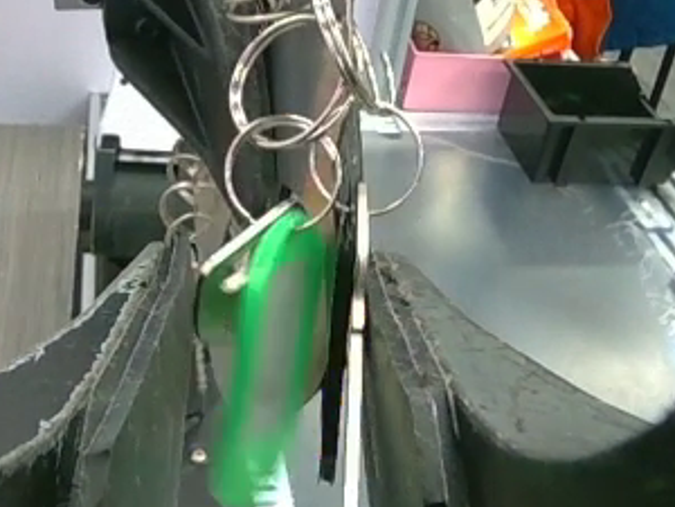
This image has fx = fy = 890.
Query: What's the camera's distance to point (597, 84)? Tell me briefly.
Result: 91.6 centimeters, roughly.
Query: Measure the straight-line distance from point (523, 93) to point (7, 273). Tell me briefly.
Result: ~50.3 centimeters
Query: Find the depth of point (523, 93). Tell me briefly.
Result: Approximately 85.9 centimeters.
Query: Point (151, 278) nearer to the lens than point (7, 273)?
Result: yep
Query: In three-dimensional space, how far apart are point (376, 390) and point (626, 445)? Answer in a sentence.
Result: That's roughly 7.8 centimeters.
Query: Need depth of point (376, 390) from the camera. Tell me briefly.
Result: Somewhere near 12.1 centimeters.
Query: Quick sanity check: point (626, 445) more than 9 centimeters out from the camera?
Result: nope
